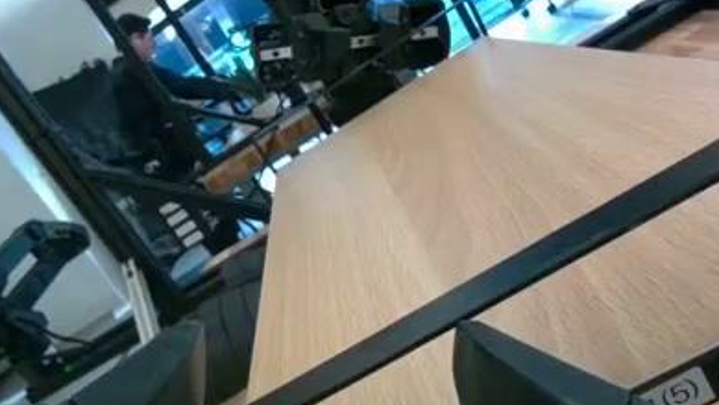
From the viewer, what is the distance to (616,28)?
757 millimetres

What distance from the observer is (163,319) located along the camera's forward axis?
78.3cm

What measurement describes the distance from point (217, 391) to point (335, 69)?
12.68 inches

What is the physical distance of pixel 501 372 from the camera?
0.09m

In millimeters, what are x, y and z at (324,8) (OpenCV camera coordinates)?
(-36, -184, 586)

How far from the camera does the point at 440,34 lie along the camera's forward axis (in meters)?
0.61

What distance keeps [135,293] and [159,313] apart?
0.05m

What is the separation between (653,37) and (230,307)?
0.56 metres

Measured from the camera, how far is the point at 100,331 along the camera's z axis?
0.85 metres

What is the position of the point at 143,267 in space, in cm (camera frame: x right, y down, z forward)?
(-28.9, 8.6, 76.8)

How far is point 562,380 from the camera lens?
82mm

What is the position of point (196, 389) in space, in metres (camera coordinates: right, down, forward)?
(-0.026, 0.030, 0.093)

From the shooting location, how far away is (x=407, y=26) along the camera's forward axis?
57.9cm

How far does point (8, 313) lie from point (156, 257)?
241 mm

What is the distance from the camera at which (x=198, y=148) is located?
1.95 metres

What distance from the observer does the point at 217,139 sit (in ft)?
6.51

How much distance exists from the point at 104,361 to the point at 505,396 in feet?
2.79
